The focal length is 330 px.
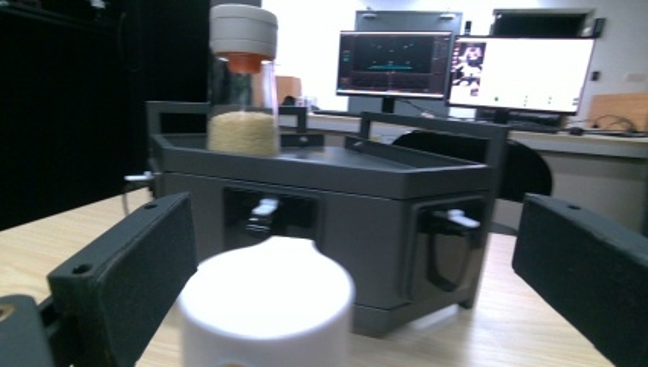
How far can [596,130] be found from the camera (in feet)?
5.12

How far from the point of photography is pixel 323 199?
0.738 feet

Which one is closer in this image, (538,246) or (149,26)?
(538,246)

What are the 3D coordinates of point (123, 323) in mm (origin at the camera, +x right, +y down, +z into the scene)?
(-38, 27, 63)

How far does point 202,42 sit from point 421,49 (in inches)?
44.46

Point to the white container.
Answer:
[268,306]

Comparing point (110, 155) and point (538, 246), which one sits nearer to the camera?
point (538, 246)

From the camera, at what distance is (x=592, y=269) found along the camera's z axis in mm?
73

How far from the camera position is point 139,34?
4.686 feet

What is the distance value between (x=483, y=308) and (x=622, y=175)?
1.49 meters

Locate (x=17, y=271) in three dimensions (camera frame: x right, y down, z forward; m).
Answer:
(-0.249, 0.071, 0.269)

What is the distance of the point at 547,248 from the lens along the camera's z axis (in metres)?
0.09

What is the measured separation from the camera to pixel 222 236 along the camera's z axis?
24.9 centimetres

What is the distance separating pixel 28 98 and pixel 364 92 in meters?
1.52

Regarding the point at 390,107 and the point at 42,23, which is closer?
the point at 42,23

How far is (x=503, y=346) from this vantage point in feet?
0.84

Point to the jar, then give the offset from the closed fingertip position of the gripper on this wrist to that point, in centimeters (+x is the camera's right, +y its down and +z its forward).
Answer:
(243, 92), offset (-7.8, -8.6, 17.7)

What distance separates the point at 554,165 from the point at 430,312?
4.855 ft

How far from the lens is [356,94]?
195.2 cm
